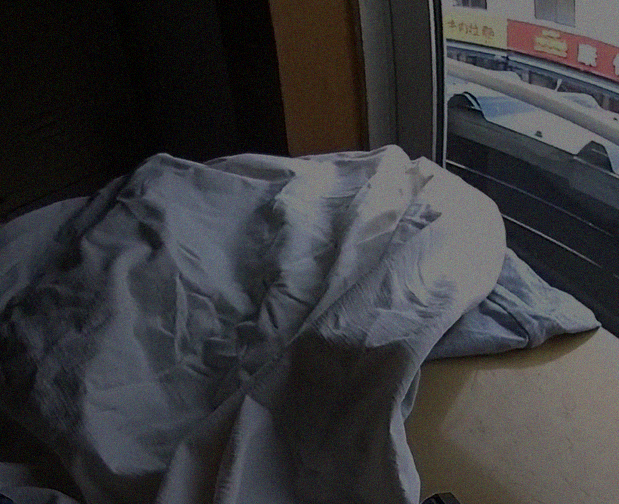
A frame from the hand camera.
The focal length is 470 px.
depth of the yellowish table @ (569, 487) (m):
0.175
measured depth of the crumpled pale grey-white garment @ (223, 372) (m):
0.238
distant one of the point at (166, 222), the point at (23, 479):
point at (166, 222)
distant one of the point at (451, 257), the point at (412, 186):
point at (412, 186)
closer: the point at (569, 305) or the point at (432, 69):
point at (569, 305)
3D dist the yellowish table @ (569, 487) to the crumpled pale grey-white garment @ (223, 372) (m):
0.185
